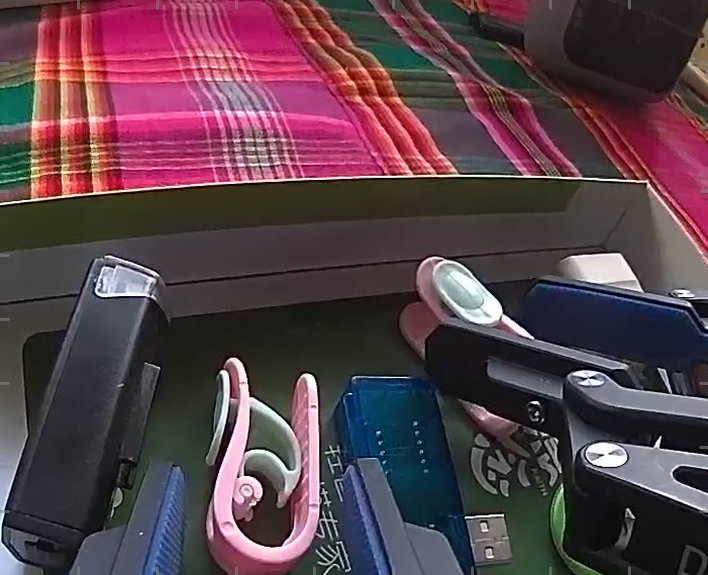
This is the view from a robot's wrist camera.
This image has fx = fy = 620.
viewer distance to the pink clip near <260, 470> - 13 centimeters.
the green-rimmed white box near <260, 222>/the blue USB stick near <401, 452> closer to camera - The blue USB stick.
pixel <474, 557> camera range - 13 centimeters.
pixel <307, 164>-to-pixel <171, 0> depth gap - 7 centimeters.
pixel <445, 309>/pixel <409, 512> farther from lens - Pixel <445, 309>.
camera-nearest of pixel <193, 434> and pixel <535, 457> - Pixel <193, 434>.
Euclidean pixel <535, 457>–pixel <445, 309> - 5 centimeters.
